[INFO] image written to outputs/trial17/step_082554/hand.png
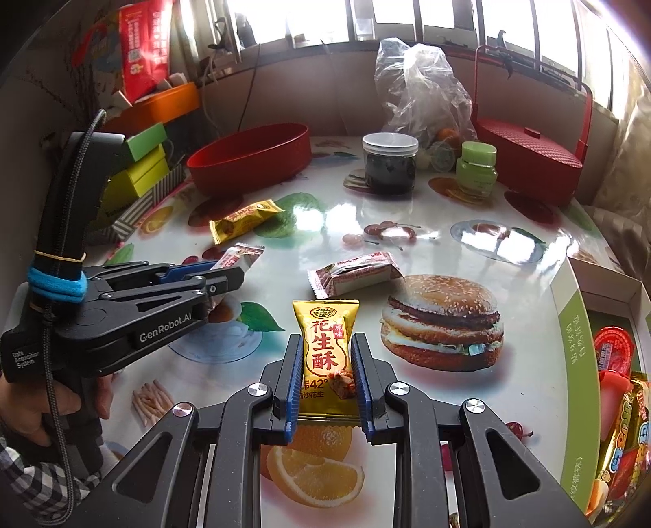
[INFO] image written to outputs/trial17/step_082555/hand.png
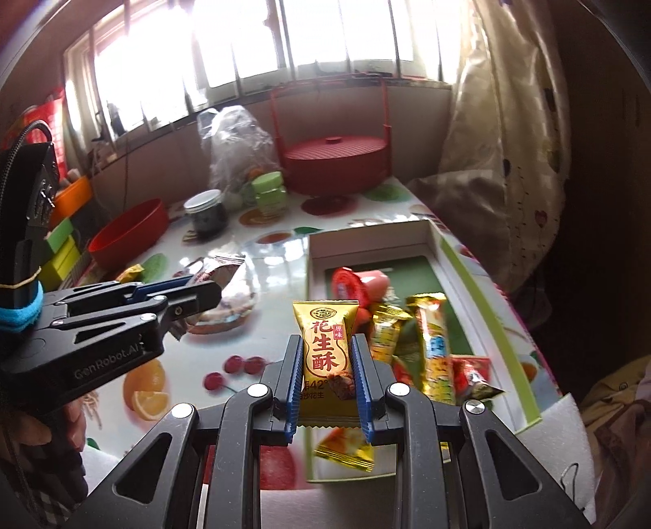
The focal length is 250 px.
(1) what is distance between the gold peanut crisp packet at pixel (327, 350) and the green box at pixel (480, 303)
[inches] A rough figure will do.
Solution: Approximately 6 inches
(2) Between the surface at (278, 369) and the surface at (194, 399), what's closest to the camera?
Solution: The surface at (278, 369)
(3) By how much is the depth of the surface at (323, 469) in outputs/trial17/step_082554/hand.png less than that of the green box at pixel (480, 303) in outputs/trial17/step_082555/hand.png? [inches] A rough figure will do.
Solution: 3 inches
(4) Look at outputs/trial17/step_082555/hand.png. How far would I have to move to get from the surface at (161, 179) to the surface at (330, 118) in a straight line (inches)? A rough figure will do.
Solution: Approximately 20 inches
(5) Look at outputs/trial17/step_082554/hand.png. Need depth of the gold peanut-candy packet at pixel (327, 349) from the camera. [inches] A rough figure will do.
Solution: Approximately 4 inches
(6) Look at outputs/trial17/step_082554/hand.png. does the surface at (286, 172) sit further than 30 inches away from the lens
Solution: No
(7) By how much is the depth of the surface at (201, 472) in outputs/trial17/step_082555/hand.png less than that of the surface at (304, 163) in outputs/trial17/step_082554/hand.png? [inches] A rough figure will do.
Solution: 12 inches
